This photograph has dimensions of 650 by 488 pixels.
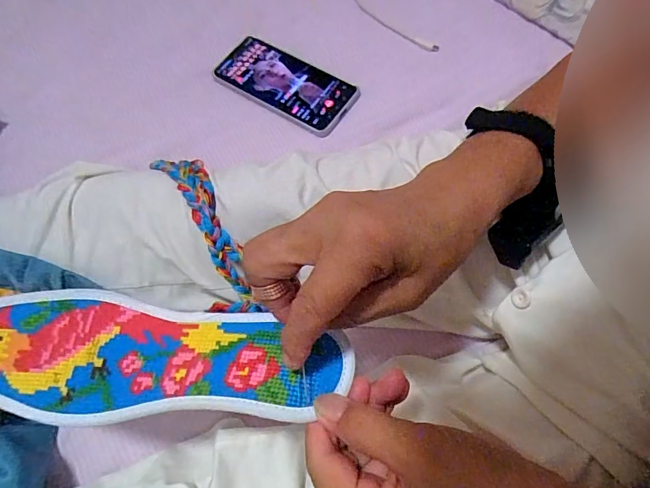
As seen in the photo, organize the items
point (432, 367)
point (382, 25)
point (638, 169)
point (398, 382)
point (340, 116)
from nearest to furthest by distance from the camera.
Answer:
point (398, 382), point (638, 169), point (432, 367), point (340, 116), point (382, 25)

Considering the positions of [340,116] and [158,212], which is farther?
[340,116]

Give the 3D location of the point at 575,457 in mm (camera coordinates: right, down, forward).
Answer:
(157, 134, 249)

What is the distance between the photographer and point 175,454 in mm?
316

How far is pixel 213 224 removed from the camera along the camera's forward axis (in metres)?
0.342

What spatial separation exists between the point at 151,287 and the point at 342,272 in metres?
0.253

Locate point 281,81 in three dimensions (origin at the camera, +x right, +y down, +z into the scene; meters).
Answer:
(-0.049, -0.188, 0.500)

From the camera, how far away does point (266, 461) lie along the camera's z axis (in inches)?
10.69

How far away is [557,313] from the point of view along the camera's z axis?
286 mm

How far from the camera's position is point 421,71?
1.643 ft

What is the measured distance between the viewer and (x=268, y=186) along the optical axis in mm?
336

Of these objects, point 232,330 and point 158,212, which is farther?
point 158,212

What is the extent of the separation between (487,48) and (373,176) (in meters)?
0.294

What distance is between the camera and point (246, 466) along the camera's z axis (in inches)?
10.64

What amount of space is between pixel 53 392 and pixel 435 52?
0.503 m

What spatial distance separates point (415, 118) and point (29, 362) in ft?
1.337

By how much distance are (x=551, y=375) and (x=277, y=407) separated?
19.5 centimetres

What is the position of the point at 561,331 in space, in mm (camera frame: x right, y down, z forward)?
(167, 62, 284)

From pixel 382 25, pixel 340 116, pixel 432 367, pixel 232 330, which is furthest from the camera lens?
pixel 382 25

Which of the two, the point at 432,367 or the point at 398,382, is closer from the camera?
the point at 398,382

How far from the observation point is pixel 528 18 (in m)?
0.521

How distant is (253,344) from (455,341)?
21.4 centimetres

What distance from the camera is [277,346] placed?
0.238 m
